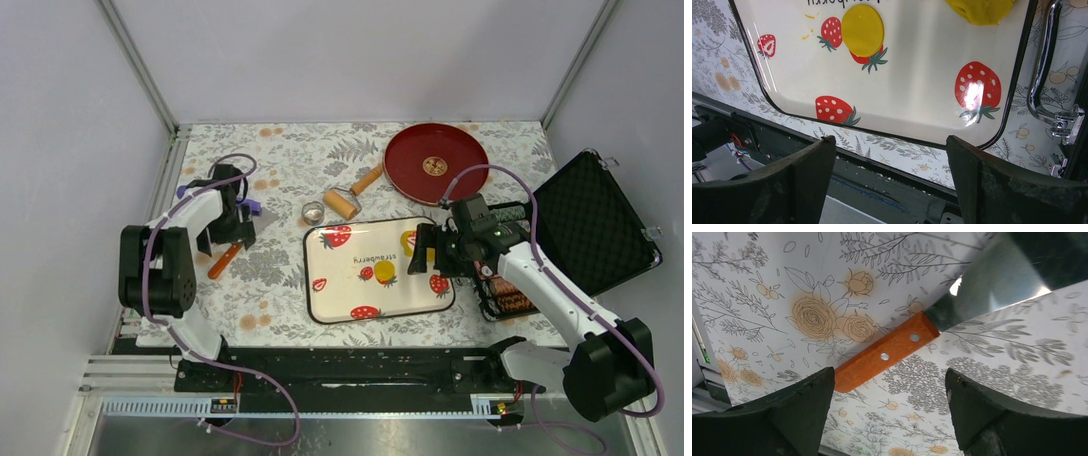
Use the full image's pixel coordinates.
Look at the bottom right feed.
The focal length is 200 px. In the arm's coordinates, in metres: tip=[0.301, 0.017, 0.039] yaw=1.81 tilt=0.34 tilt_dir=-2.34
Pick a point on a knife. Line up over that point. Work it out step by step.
Knife: pixel (892, 349)
Where the gripper would land: (891, 359)
Error right in the picture: about 0.000 m
Error up in the picture: about 0.010 m
Picture right, in the arm's axes = (cos(yaw), sin(yaw)) = (cos(1.81), sin(1.81)) = (-0.237, 0.972)
Picture up, in the arm's axes = (-sin(yaw), cos(yaw)) = (-0.972, -0.237)
Move = error right * picture right + error up * picture up = 0.000 * (-0.237, 0.972) + 0.010 * (-0.972, -0.237) = (-0.010, -0.002) m
Target = tip + move = (0.301, 0.017) + (-0.010, -0.002) = (0.291, 0.015) m
Distance to move = sqrt((-0.010)^2 + (-0.002)^2) = 0.010 m
Lined up to begin with (within 0.02 m)? 0.010 < 0.02, so yes
